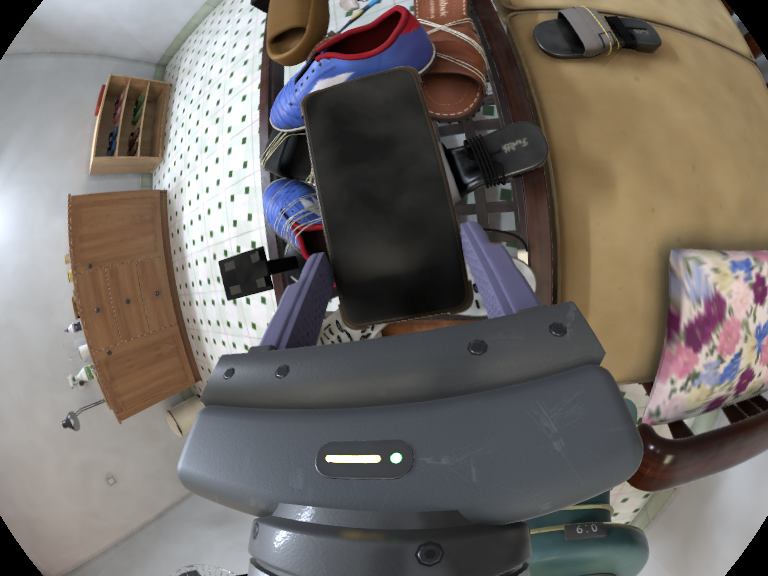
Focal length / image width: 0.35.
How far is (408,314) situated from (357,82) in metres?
0.149

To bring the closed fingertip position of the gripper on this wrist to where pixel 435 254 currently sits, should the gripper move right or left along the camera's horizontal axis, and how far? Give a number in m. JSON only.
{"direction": "right", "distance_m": 0.023}

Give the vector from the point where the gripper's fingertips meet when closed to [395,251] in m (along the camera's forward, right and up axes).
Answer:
(-0.003, 0.001, 0.000)

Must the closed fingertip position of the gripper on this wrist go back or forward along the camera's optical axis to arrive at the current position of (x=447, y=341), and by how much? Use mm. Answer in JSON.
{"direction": "back", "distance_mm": 89}

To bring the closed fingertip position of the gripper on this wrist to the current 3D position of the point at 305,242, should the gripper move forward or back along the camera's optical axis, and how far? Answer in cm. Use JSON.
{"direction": "forward", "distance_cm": 23.6}

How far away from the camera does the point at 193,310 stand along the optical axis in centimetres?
149.3

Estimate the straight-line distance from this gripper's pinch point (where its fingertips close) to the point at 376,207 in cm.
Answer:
2.7

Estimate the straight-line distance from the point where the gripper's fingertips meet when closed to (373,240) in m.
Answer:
0.013

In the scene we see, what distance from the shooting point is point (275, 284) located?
18.22 inches

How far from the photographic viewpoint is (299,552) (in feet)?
0.080

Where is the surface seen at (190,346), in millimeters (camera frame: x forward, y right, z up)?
(1649, -1475, -446)

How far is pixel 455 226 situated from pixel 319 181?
0.274 feet

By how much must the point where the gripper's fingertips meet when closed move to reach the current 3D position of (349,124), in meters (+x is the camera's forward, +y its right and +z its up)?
(-0.011, -0.027, 0.078)

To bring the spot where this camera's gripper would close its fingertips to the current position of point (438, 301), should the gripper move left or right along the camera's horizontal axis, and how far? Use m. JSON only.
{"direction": "right", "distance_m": 0.025}

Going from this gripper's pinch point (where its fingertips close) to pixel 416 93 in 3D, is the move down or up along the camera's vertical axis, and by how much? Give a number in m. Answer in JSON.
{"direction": "up", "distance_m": 0.096}

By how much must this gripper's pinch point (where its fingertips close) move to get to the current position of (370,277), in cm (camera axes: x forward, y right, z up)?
(0.2, -1.3, -1.5)

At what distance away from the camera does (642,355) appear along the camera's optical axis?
25.8cm

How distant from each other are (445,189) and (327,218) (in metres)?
0.069

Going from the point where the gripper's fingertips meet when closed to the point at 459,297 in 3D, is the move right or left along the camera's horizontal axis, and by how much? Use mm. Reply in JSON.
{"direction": "right", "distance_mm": 37}

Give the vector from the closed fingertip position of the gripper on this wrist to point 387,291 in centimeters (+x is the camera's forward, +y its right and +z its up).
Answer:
(0.2, -0.4, -2.2)
